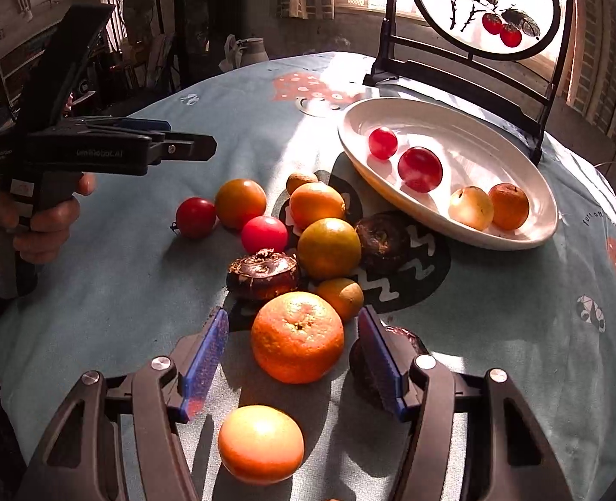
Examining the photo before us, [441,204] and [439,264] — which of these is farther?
[441,204]

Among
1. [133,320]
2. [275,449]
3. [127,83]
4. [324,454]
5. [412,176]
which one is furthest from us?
[127,83]

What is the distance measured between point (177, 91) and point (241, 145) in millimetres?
1908

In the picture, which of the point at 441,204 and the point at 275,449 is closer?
the point at 275,449

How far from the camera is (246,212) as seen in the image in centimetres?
17.6

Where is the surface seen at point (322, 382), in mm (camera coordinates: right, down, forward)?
(9, 71, 130)

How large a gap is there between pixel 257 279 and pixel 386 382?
0.08 m

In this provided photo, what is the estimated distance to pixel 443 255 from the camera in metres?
0.18

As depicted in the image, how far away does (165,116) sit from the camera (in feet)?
1.07

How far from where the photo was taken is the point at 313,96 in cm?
35.8

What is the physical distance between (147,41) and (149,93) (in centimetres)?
88.0

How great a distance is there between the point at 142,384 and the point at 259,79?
1.570 ft

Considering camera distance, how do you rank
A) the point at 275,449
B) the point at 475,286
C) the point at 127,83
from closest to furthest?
the point at 275,449 < the point at 475,286 < the point at 127,83

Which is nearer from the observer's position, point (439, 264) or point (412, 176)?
point (439, 264)

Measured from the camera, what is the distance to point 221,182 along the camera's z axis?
228mm

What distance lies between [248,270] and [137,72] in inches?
124.05

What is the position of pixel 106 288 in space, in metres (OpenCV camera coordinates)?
(-0.151, 0.030, 0.155)

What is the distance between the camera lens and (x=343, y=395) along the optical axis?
0.12 meters

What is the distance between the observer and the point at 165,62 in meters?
1.31

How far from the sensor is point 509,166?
9.91 inches

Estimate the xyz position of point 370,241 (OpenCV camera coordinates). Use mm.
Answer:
(40, -6, 168)

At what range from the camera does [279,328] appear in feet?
0.37

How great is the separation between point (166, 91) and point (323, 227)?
2.01 m
